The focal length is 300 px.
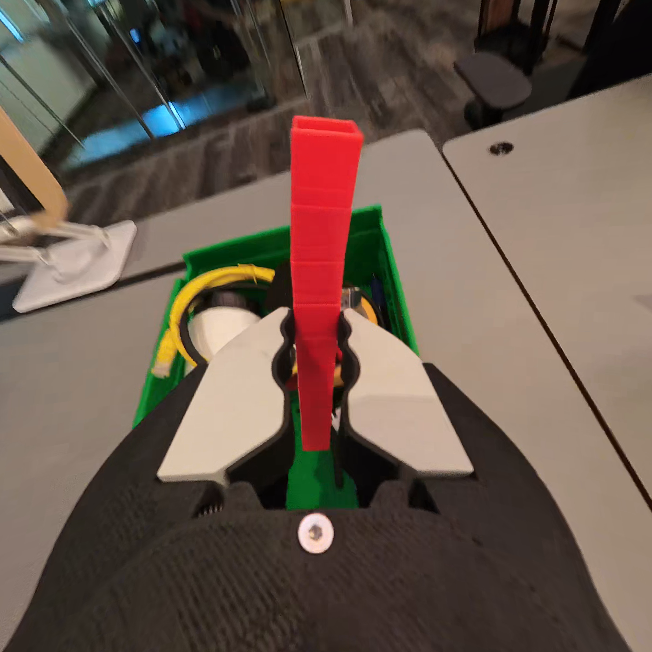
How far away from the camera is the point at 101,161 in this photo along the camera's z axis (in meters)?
2.86

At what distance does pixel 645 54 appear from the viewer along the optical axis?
514mm

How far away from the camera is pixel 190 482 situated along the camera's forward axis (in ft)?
0.20

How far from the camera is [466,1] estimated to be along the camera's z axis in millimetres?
2452

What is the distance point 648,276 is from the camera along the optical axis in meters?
0.31

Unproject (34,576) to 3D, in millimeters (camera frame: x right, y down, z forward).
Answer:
(-285, 245, 280)

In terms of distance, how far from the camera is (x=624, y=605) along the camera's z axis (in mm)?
187

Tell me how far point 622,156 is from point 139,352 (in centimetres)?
69.4

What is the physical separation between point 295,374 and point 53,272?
0.59m

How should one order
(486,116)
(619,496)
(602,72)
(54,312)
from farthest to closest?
(486,116) > (602,72) > (54,312) > (619,496)

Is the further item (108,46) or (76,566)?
(108,46)

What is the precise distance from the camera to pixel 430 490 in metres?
0.06

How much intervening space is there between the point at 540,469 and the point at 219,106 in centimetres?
345.1

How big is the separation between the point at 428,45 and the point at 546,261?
2805 mm

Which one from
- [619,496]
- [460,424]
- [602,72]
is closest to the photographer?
[460,424]

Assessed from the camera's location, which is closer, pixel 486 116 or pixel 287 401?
pixel 287 401

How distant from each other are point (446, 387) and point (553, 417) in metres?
0.23

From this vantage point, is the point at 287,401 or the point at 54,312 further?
the point at 54,312

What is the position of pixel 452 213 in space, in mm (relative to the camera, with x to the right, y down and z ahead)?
(162, -143, 384)

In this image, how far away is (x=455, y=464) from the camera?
66mm

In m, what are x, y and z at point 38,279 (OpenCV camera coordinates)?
(-0.552, -0.087, 0.556)

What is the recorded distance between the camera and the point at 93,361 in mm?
411

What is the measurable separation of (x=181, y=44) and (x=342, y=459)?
4.50 metres
